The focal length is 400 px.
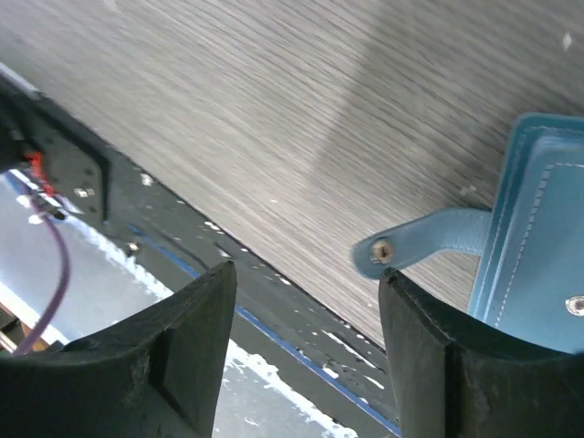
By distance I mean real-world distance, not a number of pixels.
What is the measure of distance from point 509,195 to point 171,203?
205mm

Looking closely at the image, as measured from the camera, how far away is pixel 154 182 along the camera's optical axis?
261 mm

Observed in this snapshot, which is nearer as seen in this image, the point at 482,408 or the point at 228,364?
the point at 482,408

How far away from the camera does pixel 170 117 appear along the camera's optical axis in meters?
0.219

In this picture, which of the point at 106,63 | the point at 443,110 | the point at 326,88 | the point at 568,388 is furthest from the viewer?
the point at 106,63

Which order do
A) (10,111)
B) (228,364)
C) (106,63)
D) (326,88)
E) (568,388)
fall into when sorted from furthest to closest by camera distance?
(228,364) → (10,111) → (106,63) → (326,88) → (568,388)

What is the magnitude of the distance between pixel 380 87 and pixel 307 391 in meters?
0.235

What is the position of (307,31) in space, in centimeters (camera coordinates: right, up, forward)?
(0.6, 7.1, 15.0)

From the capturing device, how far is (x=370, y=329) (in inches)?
8.78

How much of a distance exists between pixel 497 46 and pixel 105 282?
385 mm

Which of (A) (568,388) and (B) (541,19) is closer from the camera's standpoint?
(A) (568,388)

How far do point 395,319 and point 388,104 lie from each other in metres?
0.081

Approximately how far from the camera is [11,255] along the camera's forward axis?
52.4cm

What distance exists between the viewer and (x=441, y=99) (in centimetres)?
13.6

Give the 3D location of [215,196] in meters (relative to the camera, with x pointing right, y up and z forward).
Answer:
(-0.044, 0.013, 0.235)

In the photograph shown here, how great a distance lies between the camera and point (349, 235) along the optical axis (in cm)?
19.3

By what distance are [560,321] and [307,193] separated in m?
0.116

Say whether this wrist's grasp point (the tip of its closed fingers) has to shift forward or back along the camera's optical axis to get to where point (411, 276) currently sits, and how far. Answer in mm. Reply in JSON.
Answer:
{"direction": "forward", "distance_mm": 36}

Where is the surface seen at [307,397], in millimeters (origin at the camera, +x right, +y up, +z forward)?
(12, -137, 300)

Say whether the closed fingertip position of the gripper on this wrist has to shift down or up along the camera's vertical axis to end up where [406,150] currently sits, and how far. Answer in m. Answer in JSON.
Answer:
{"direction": "up", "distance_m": 0.047}

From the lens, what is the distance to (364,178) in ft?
0.560

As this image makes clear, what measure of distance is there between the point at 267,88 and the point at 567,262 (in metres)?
0.132

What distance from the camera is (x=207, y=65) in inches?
7.30

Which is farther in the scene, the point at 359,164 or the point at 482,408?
the point at 359,164

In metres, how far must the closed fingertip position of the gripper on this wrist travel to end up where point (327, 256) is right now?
0.063

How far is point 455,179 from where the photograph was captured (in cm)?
14.8

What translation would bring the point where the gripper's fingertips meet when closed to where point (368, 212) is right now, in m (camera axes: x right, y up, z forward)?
(0.030, 0.023, 0.030)
